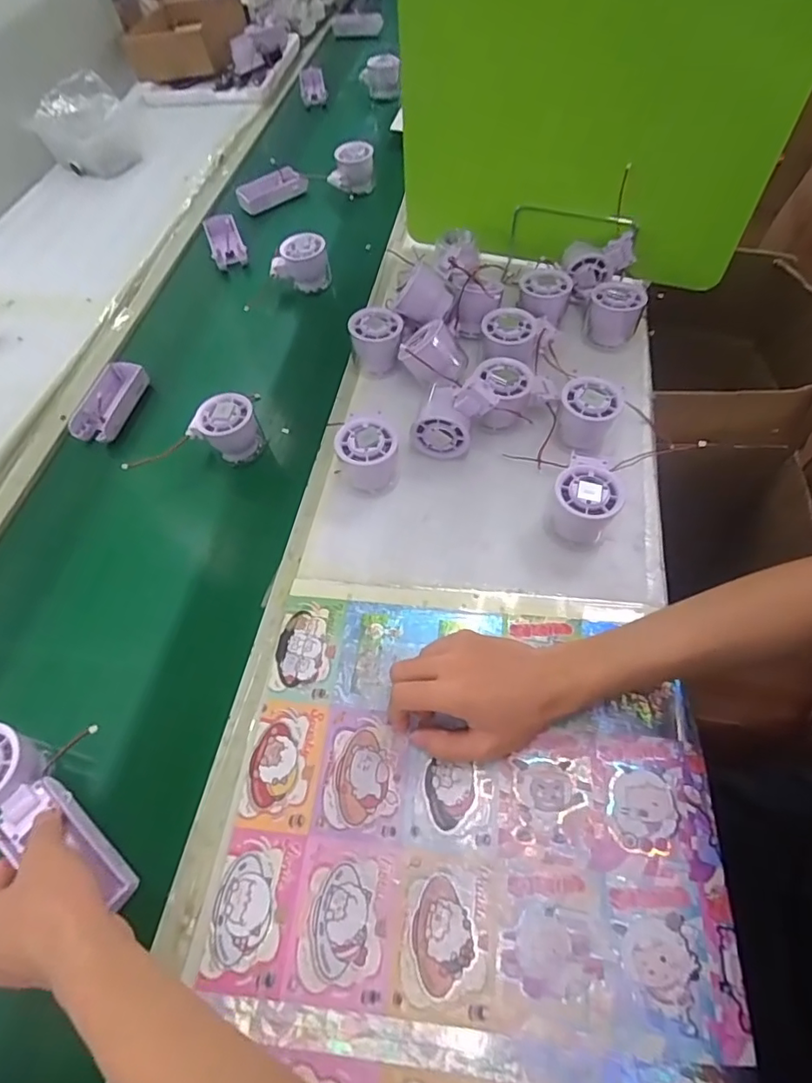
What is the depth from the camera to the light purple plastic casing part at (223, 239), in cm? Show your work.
Edges: (211, 216), (226, 271)
Actual span across the line of sight ~ 8.3 cm
Apparent span = sqrt((226 - 211)**2 + (271 - 216)**2) = 57 px
Focal length ~ 550 px
Distance from the camera = focal length * actual span / apparent span = 550 * 8.3 / 57 = 80.1 cm
